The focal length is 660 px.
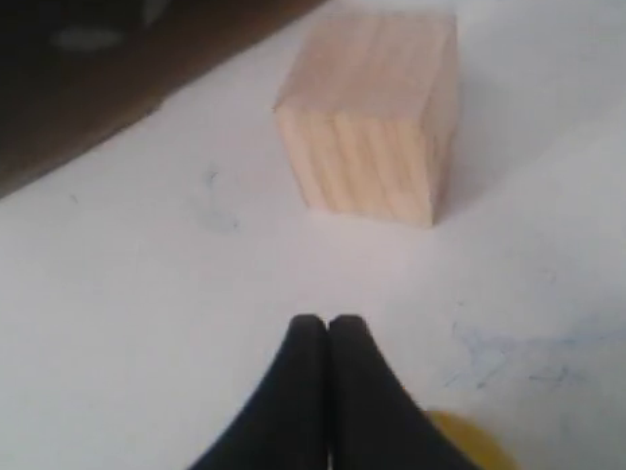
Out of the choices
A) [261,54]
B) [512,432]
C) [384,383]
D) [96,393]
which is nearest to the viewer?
[384,383]

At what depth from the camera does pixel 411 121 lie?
23.7 centimetres

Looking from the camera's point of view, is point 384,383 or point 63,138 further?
point 63,138

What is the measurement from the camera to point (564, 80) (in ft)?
1.034

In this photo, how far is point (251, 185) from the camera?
305 millimetres

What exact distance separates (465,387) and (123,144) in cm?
20.6

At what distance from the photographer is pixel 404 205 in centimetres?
27.2

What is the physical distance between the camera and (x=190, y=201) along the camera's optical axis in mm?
306

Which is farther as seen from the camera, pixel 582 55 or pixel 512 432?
pixel 582 55

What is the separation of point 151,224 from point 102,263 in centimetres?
2.7

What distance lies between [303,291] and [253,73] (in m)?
0.138

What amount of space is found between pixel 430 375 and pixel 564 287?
2.43 inches

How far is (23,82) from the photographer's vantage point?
325 mm

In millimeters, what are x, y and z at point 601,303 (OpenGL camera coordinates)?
(105, -25, -246)

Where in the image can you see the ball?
(478, 449)

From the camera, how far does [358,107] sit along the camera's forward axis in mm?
245

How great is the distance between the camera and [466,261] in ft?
0.876

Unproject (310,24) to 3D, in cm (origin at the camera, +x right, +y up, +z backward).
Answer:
(-0.2, 11.7, -36.2)
